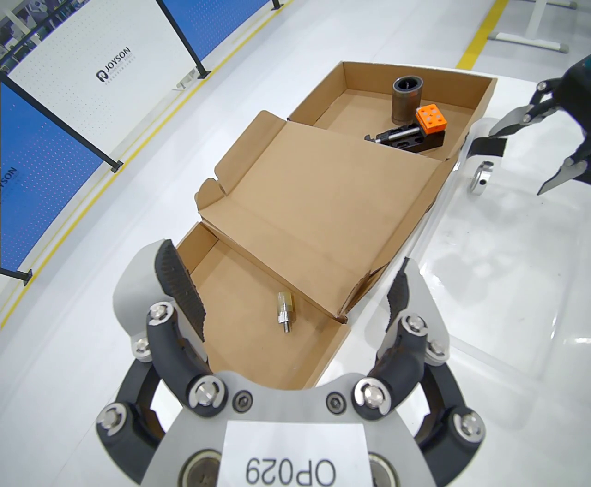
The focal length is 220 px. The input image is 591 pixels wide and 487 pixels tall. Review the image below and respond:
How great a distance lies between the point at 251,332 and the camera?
355mm

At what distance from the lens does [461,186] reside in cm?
34.4

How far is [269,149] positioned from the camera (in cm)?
44.4

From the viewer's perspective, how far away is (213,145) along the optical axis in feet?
5.885

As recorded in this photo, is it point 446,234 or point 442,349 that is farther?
point 446,234

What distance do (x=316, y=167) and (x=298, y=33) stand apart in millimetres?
2789

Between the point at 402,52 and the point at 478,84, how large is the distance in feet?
5.844

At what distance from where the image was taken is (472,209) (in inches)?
12.82

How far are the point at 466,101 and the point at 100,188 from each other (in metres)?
2.836

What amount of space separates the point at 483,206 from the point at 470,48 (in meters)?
1.958

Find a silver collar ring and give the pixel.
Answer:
(480, 178)

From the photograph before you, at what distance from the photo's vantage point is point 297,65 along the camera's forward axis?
192.2cm

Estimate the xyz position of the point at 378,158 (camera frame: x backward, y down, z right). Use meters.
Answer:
(-0.348, -0.144, 0.147)

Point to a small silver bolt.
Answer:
[285,310]

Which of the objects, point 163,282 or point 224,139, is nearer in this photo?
point 163,282

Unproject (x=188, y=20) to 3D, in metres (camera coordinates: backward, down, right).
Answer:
(-2.091, -2.358, -1.014)

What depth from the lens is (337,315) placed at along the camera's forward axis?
25.5cm

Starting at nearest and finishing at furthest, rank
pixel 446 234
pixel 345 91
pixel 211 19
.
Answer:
1. pixel 446 234
2. pixel 345 91
3. pixel 211 19

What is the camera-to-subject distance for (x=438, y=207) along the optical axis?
0.340 m
